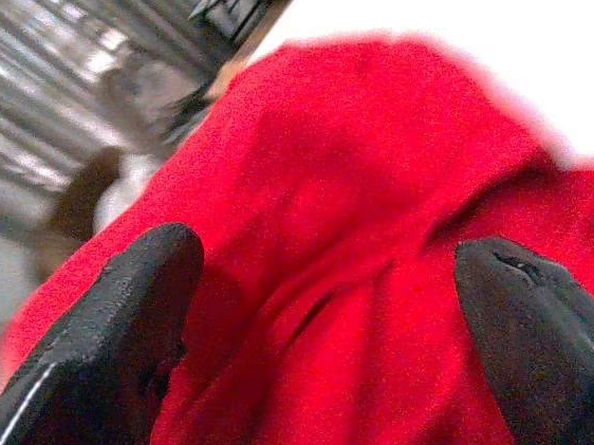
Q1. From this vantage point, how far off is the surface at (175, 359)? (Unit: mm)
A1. 84

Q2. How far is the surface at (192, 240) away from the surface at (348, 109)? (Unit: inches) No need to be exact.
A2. 3

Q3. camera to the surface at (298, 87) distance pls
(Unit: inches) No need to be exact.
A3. 6

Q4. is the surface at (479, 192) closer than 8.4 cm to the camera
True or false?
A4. false

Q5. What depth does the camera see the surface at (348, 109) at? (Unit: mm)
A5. 141

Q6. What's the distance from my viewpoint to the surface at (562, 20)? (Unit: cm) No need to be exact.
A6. 22

